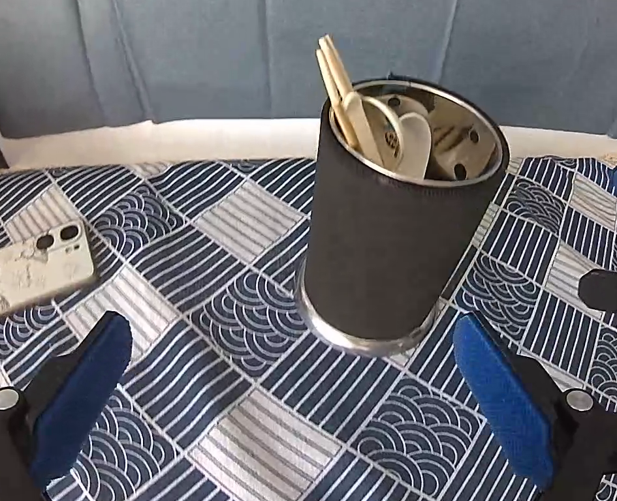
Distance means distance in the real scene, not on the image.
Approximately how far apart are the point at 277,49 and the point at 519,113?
1.090 ft

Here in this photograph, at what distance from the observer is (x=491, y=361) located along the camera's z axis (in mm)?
97

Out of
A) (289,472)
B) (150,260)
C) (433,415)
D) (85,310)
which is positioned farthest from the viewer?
(150,260)

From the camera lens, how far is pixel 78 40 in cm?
34.2

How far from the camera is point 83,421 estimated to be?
0.078 m

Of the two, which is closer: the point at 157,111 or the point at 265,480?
the point at 265,480

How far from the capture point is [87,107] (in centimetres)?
41.2

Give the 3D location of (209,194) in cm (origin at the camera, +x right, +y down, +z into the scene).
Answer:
(-9.7, -5.4, 38.4)

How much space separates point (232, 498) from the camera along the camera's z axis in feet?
0.720

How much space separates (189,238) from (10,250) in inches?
7.12

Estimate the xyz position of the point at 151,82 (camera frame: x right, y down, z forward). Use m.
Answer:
(-0.176, -0.186, 0.399)

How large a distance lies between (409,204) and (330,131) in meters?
0.054

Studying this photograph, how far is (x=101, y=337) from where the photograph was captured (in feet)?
0.307

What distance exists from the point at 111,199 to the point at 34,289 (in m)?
0.124

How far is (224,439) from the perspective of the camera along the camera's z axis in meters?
0.243

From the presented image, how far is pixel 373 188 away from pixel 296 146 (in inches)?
11.79

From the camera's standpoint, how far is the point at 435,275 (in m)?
0.234

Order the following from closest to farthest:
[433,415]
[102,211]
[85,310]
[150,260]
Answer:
[433,415]
[85,310]
[150,260]
[102,211]

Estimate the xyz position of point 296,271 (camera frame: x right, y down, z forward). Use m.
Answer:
(-0.010, 0.018, 0.336)

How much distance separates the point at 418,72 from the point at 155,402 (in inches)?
16.51

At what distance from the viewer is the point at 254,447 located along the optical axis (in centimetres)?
24.2

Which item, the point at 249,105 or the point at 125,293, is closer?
the point at 125,293

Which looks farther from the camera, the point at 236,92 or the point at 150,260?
the point at 236,92
